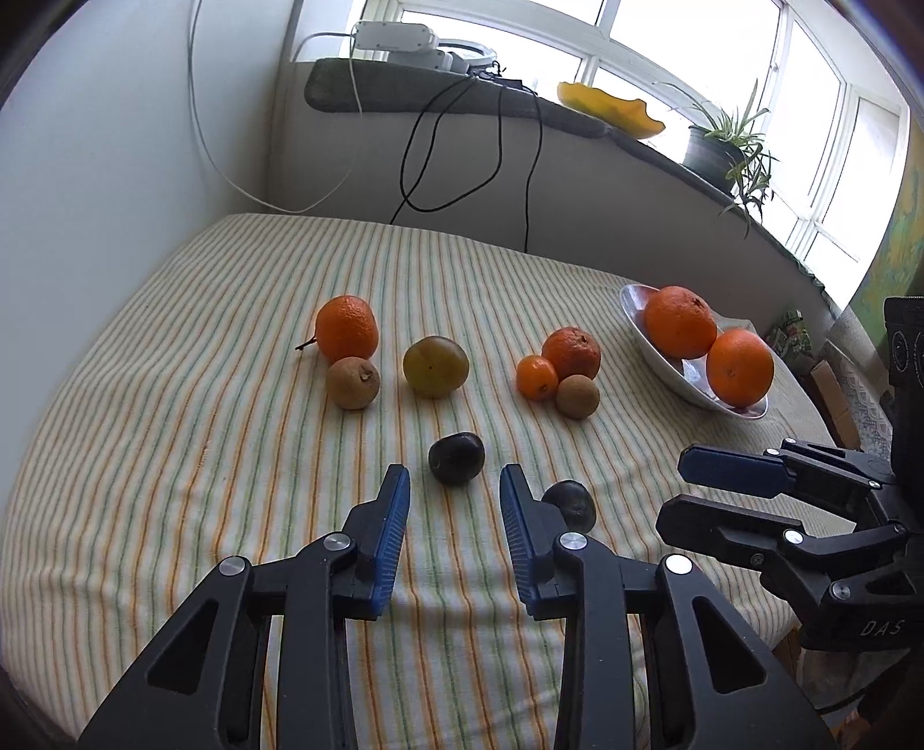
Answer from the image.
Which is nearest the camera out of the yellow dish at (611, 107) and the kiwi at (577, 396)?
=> kiwi
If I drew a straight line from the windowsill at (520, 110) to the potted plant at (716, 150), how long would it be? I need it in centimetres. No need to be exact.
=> 42
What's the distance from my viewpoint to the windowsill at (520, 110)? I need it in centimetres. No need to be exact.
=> 37
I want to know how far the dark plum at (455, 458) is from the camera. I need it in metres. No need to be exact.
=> 0.14
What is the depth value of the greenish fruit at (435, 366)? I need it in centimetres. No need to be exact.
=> 18
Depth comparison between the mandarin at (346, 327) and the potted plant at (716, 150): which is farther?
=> potted plant
